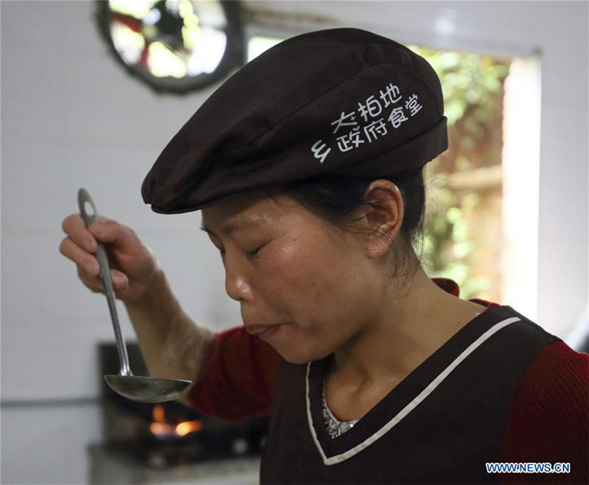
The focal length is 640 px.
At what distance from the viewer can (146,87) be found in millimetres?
1716

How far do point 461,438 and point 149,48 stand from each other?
140 cm

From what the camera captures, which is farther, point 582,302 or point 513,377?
point 582,302

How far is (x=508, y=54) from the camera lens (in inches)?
85.8

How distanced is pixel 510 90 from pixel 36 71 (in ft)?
4.98

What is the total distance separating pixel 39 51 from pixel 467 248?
1.43 metres

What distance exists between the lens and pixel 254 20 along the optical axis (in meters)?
1.83

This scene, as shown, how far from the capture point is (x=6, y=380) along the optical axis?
1.59 metres

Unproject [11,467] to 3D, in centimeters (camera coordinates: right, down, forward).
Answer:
(-69, 55, 158)

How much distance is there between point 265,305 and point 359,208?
136mm

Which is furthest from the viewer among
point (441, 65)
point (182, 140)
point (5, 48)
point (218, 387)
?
point (441, 65)

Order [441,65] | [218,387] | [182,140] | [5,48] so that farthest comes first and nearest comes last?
[441,65] > [5,48] > [218,387] > [182,140]

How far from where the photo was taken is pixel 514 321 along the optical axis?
25.6 inches

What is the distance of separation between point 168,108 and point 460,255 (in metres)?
1.06

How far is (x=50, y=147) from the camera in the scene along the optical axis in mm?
1604

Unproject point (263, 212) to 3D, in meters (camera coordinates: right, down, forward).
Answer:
(-0.03, -0.03, 0.60)

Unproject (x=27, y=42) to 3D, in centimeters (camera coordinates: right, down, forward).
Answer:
(-65, -49, 157)

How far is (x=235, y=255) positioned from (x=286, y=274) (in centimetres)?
6

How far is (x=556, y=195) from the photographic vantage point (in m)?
2.24

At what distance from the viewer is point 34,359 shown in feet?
5.31

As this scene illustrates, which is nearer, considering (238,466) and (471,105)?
(238,466)

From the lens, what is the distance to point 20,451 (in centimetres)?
159

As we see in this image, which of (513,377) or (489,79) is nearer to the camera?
(513,377)
